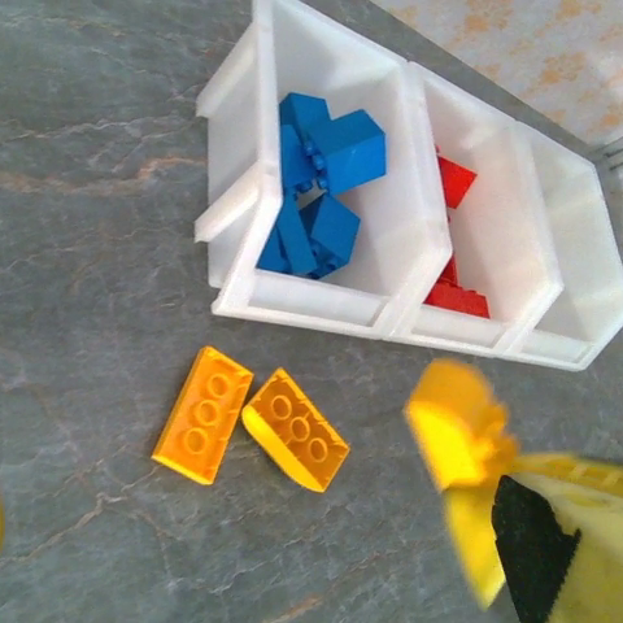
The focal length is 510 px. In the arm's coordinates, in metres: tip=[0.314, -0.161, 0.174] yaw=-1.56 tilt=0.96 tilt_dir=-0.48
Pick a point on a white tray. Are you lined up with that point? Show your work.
White tray: pixel (309, 305)
Going straight down, the gripper lands at: (42, 502)
Error right in the image: about 0.122 m
Error up in the image: about 0.103 m
Image right, in the arm's axes = (cos(yaw), sin(yaw)) = (cos(-1.56), sin(-1.56)) = (0.011, -1.000)
Image up, in the arm's axes = (-sin(yaw), cos(yaw)) = (1.000, 0.011)
Move = error right * image right + error up * image up = 0.122 * (0.011, -1.000) + 0.103 * (1.000, 0.011) = (0.104, -0.121) m
Goal = tip + move = (0.314, -0.161) + (0.104, -0.121) = (0.418, -0.282) m
Length of the move = sqrt(0.104^2 + (-0.121)^2) = 0.160 m
Lined up (within 0.02 m)? 0.160 >= 0.02, so no
